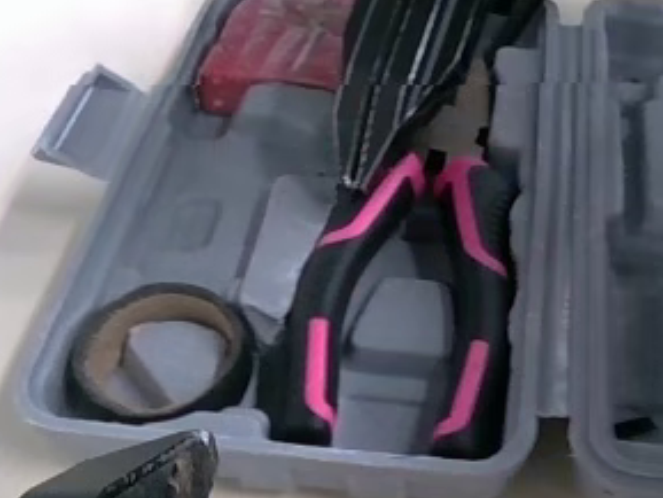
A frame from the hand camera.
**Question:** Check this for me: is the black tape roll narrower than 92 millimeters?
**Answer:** Yes.

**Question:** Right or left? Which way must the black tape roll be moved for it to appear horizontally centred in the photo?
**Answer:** right

